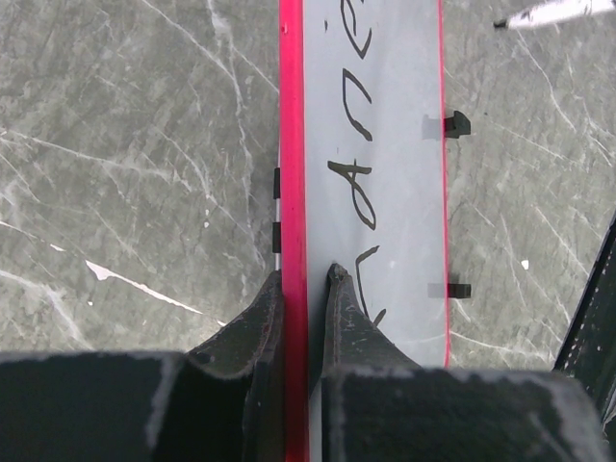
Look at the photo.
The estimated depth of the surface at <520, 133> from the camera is 403 mm.
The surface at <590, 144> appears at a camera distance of 414 mm.
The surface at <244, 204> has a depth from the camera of 362 mm.
